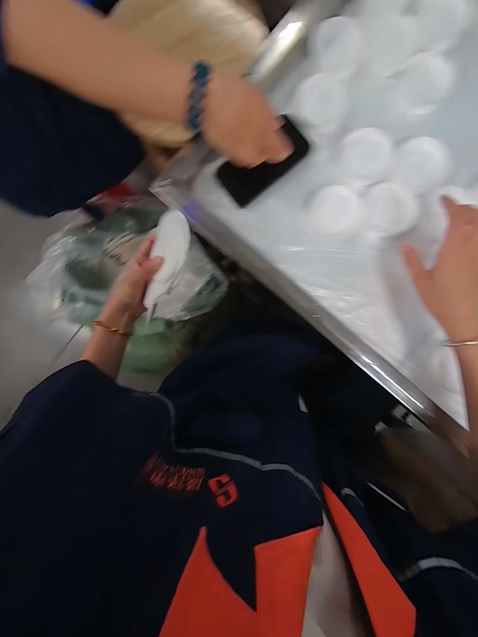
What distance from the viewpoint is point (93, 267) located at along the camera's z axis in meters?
0.743

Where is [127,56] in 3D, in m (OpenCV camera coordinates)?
(-0.149, -0.351, 0.320)

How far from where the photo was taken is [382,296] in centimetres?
38.0

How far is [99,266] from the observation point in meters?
0.761

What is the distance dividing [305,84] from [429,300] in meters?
0.374

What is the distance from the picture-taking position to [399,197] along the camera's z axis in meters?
0.363

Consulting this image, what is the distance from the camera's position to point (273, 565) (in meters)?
0.144

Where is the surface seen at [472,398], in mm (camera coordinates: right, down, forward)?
(293, 101, 297)

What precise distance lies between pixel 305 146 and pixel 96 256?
25.97 inches

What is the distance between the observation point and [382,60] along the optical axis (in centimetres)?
36.7

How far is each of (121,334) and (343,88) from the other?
1.699ft

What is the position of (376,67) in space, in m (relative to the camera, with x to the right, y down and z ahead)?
(0.212, -0.390, 0.368)

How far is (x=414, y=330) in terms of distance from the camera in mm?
383

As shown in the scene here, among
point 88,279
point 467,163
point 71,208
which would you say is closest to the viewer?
point 467,163

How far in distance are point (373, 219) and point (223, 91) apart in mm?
267

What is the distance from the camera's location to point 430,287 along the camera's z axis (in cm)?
30.2

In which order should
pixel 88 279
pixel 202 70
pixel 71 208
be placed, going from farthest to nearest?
pixel 88 279 → pixel 71 208 → pixel 202 70

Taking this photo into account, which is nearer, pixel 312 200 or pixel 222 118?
pixel 222 118

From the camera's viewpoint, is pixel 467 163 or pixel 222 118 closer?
pixel 222 118

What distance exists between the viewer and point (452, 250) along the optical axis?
11.31 inches

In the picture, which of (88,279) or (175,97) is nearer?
(175,97)

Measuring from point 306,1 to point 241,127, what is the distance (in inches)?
9.25

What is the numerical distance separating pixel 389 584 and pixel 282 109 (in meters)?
0.558
